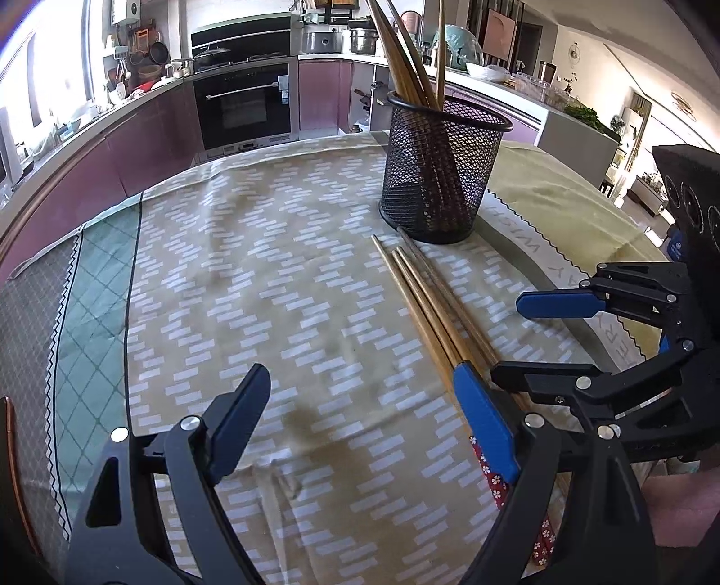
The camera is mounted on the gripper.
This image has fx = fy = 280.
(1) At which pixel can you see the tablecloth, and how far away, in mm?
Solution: (x=270, y=252), 182 mm
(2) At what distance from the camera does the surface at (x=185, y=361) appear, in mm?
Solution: 126 mm
